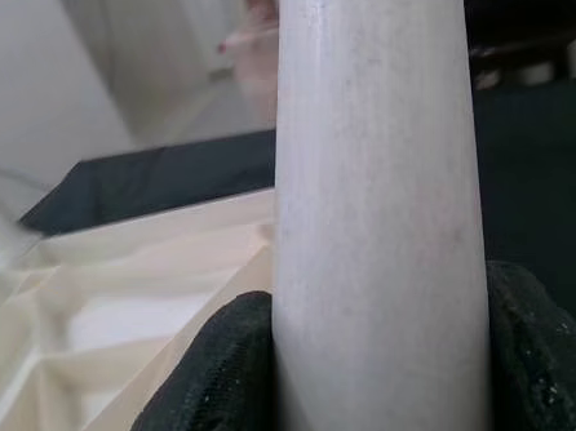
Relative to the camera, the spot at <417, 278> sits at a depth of 6.8 cm.
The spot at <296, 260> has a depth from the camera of 7.6 cm.
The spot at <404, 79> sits 7.5 cm from the camera.
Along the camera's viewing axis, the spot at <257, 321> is 7.6 cm out.
